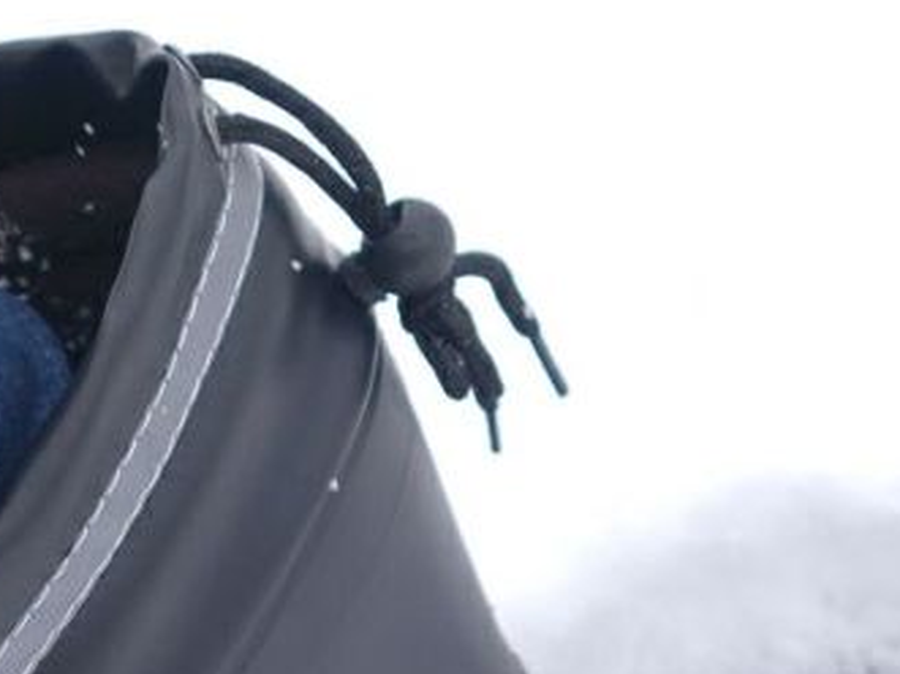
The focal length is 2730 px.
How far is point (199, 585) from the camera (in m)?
0.531
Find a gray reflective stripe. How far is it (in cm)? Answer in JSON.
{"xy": [31, 623], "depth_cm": 51.0}
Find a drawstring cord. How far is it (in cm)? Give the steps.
Location: (390, 240)
Endpoints: (221, 52), (558, 395)
Apparent size = sqrt((558 - 221)^2 + (395 - 52)^2) = 481 px
Actual size: about 10.2 cm
Depth = focal length * actual size / apparent size = 2730 * 10.2 / 481 = 57.9 cm
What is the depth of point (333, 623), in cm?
56.9
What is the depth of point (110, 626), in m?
0.520
